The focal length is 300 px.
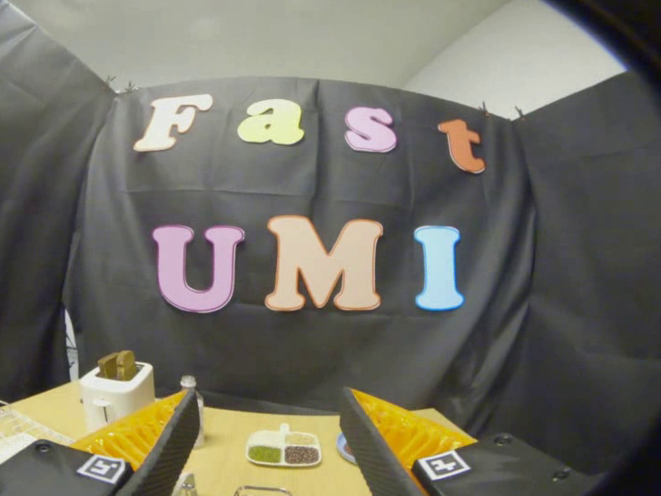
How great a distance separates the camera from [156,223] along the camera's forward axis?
2.710 ft

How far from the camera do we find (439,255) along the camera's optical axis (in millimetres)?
883

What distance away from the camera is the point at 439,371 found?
78.3 centimetres

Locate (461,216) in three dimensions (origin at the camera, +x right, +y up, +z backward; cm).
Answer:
(44.2, 12.7, -92.6)

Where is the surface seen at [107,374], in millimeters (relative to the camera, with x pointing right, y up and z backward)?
(-435, -284, -415)

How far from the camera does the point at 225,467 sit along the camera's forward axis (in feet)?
1.240

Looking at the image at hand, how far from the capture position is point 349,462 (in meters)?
0.439

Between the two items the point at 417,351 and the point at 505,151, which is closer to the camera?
the point at 417,351

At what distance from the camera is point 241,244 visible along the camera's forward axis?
837 mm

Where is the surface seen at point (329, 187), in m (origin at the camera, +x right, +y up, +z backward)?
(0.000, 0.215, -0.908)

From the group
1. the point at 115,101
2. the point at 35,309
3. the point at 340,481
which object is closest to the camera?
the point at 340,481

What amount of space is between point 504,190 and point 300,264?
0.802 metres

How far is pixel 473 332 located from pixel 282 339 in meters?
0.590

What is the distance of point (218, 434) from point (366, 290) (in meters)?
0.585

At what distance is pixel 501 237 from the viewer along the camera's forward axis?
0.884m

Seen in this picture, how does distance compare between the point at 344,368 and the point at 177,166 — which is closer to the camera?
the point at 344,368

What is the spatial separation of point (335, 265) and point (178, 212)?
1.717 feet

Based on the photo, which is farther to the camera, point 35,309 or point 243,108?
point 243,108

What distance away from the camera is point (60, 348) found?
0.632 meters

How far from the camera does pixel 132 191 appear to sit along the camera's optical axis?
0.839 m

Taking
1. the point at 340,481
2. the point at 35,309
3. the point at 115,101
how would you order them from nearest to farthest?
the point at 340,481 → the point at 35,309 → the point at 115,101

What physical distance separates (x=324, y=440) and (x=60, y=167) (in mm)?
1245

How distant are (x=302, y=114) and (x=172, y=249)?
0.695m
